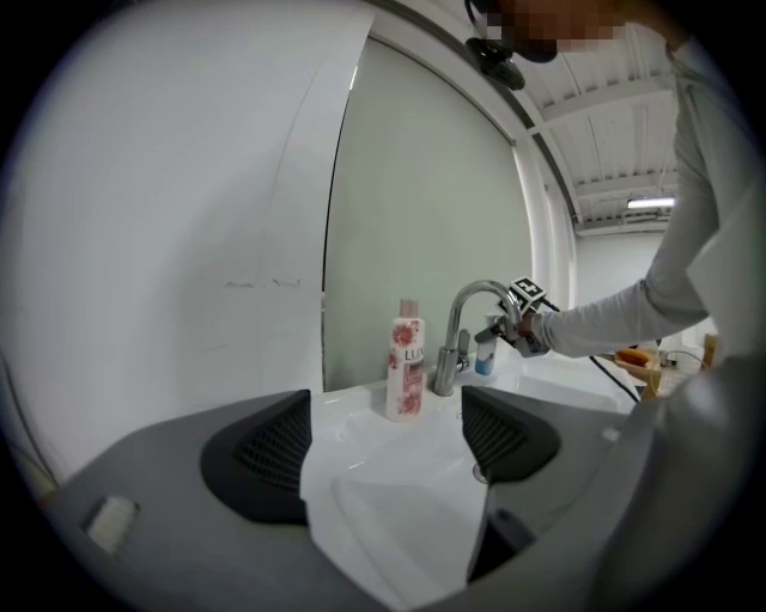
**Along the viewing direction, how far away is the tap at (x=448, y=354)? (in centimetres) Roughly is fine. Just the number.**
37

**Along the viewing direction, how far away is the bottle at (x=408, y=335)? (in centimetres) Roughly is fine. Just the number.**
27

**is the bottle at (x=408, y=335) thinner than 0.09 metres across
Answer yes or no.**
Yes.

